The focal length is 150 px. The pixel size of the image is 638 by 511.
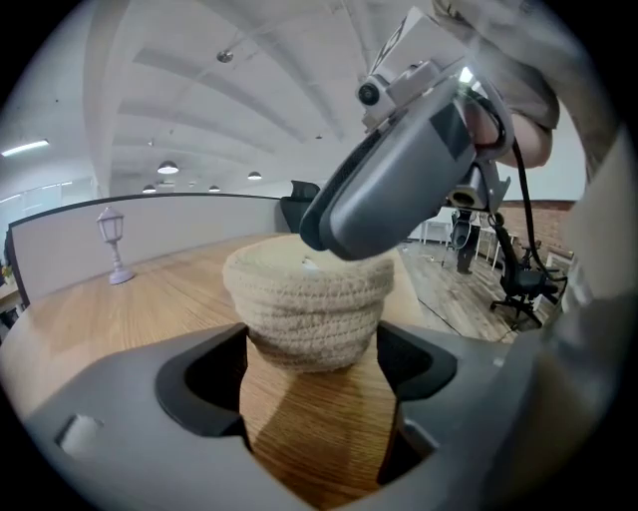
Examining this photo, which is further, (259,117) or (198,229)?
(259,117)

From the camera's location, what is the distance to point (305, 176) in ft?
18.280

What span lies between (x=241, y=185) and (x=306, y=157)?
3.373 meters

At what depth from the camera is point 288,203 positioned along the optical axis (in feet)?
3.848

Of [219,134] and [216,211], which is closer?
[216,211]

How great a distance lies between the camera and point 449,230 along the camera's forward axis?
13.366 ft

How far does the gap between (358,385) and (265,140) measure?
6.673 metres

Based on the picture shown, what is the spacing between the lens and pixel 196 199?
1.896ft

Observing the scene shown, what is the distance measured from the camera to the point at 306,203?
1.331 meters

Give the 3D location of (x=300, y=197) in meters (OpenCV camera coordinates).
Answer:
(-0.135, -0.488, 1.255)

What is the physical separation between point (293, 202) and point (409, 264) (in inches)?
96.04

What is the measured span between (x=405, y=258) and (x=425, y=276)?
0.937 meters

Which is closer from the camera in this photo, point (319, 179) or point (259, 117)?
point (259, 117)

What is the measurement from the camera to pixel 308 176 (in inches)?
218.25

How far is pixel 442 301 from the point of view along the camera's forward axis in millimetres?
1387

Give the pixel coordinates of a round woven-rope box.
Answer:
(309, 299)

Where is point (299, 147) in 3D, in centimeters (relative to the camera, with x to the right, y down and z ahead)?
(-64.7, -416.4, 516.9)

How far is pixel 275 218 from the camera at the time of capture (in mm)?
1149
